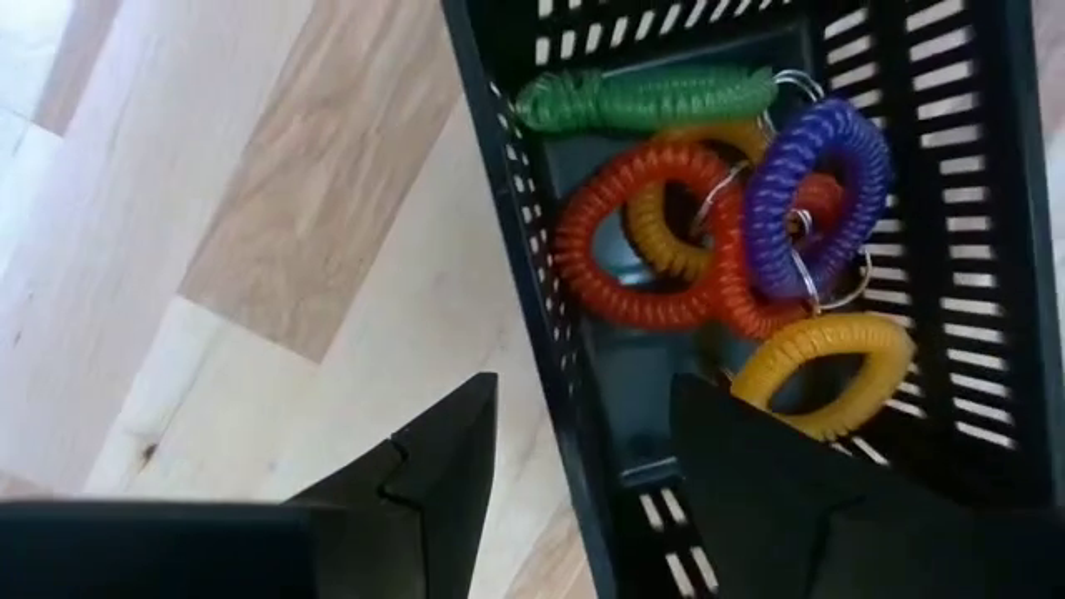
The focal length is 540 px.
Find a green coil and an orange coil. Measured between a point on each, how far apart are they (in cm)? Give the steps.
Green coil: at (678, 97), depth ~ 14.0 cm
Orange coil: at (663, 160), depth ~ 14.2 cm
Offset across the image ~ 1.7 cm
Depth offset = 14.2 - 14.0 = 0.2 cm
Total distance = sqrt(offset across the image**2 + depth offset**2) = sqrt(1.7**2 + 0.2**2) = 1.7 cm
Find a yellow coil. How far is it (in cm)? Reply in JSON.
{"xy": [837, 333], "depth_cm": 14.0}
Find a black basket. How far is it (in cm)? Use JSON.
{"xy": [926, 59], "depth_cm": 12.3}
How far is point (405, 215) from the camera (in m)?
0.160
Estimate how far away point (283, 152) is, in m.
0.155
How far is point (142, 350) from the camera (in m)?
0.160
